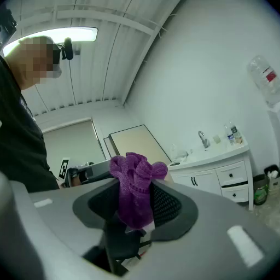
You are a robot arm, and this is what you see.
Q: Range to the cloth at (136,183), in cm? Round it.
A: roughly 9 cm
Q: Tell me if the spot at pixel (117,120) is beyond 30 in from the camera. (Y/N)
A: Y
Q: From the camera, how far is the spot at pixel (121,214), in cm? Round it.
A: roughly 9 cm
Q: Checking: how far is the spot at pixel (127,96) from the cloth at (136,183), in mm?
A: roughly 2654 mm
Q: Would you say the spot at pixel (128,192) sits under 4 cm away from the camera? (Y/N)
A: N
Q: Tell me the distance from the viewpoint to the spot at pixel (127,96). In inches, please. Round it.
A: roughly 92 in
